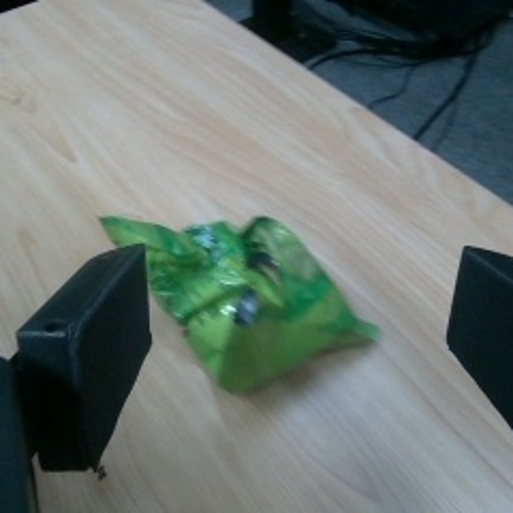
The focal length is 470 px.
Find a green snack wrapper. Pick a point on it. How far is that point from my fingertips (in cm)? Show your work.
Where the fingertips would meet: pixel (290, 283), depth ≈ 11.2 cm
Green snack wrapper: pixel (221, 289), depth ≈ 22.1 cm
Ahead = object depth - fingertip depth = 22.1 - 11.2 = 10.9 cm
Right of the fingertips ≈ -2.4 cm
Down from the fingertips ≈ 0.9 cm
Distance = √(ahead² + right² + down²) = √(10.9² + (-2.4)² + 0.9²) = 11.2 cm
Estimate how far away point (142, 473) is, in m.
0.207
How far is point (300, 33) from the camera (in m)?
1.476
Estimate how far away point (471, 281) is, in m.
0.092
